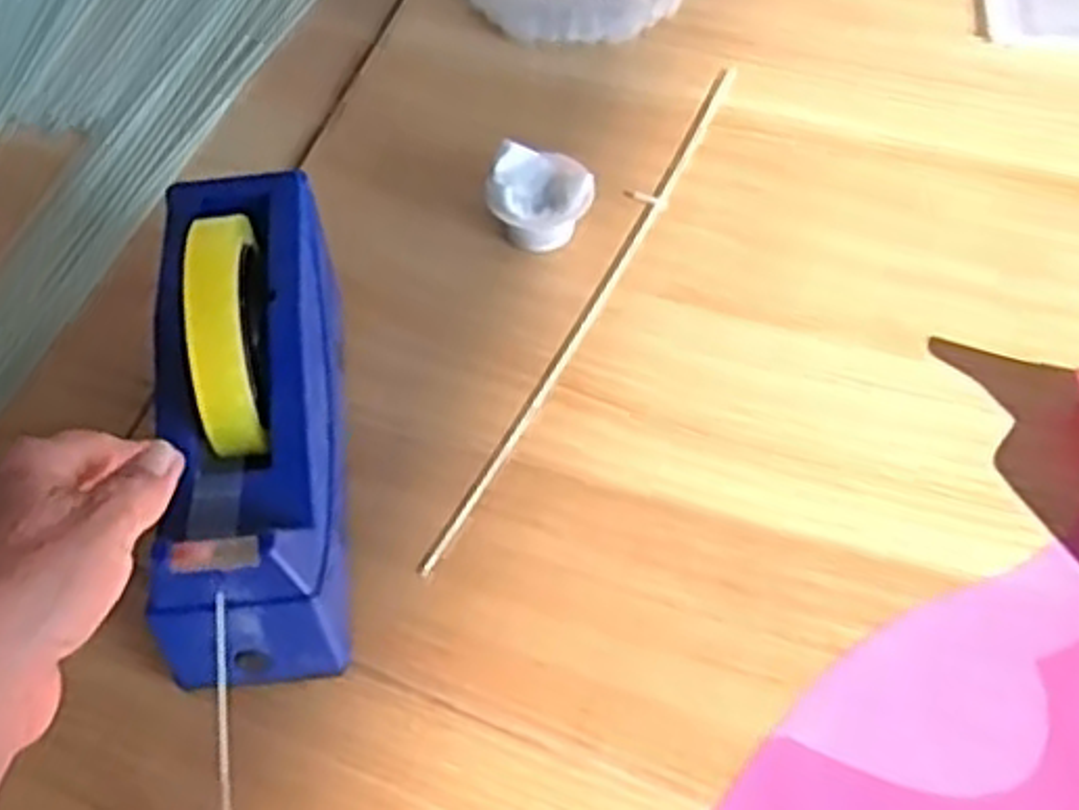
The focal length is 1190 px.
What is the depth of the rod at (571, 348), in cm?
60.1
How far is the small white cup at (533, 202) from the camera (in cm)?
61.7
